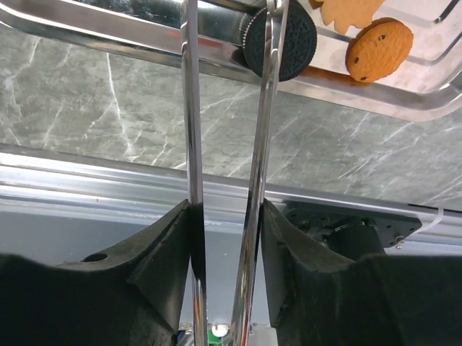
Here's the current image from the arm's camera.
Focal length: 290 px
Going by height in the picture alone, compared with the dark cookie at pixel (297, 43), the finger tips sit lower.
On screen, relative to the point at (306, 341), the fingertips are higher.
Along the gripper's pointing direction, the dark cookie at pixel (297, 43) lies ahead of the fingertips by 3.6 inches.
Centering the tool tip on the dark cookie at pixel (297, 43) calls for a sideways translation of 1.6 inches to the right.
